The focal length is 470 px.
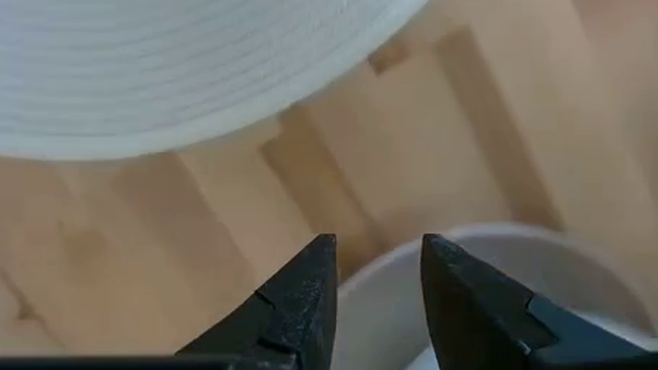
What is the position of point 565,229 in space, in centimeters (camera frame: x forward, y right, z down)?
(21.7, 11.1, 2.1)

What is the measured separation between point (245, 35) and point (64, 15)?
0.227ft

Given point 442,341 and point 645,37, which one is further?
point 645,37

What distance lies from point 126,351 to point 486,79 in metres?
0.200

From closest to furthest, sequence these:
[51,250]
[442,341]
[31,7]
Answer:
1. [442,341]
2. [31,7]
3. [51,250]

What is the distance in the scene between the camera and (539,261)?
220mm

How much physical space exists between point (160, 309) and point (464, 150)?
6.00 inches

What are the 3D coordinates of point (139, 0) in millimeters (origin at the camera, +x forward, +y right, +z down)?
(185, -73, -71)

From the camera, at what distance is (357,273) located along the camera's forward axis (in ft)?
0.706

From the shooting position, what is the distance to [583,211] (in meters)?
0.215

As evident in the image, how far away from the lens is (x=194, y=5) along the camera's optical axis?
7.34 inches

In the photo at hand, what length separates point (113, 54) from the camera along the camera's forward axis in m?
0.189

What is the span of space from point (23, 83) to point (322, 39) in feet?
0.390

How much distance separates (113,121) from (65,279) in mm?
73

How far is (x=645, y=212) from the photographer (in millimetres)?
217

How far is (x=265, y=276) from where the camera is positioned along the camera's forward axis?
0.699 feet

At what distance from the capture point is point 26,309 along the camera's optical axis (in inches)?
8.26

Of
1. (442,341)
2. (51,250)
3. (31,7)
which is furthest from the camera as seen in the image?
(51,250)

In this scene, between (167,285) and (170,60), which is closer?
(170,60)

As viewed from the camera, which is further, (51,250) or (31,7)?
(51,250)

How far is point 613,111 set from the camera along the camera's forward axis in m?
0.206

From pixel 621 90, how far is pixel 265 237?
0.171 meters

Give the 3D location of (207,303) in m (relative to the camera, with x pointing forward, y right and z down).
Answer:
(0.214, -0.054, 0.053)
